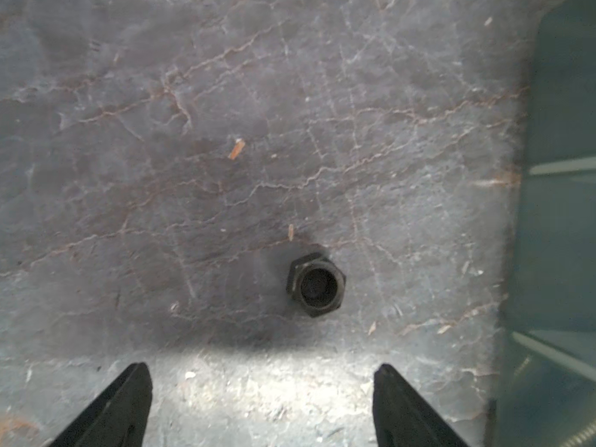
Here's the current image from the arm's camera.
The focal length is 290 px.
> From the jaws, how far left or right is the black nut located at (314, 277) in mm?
24 mm to the right.
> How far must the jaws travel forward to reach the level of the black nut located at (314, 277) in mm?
31 mm.
